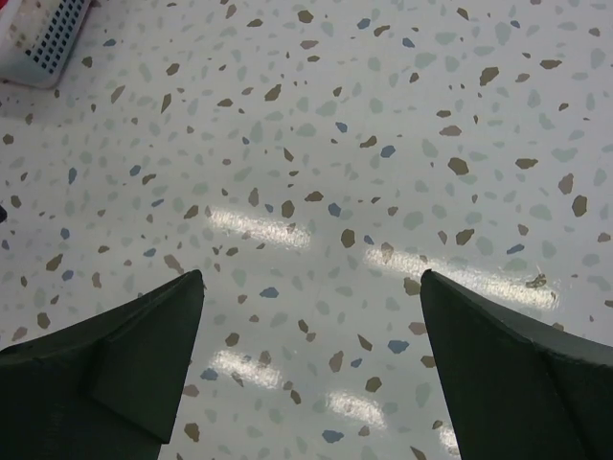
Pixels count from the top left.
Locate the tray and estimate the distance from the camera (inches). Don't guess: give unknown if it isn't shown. (43,43), 18 in
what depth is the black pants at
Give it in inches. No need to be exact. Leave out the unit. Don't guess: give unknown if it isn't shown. unknown
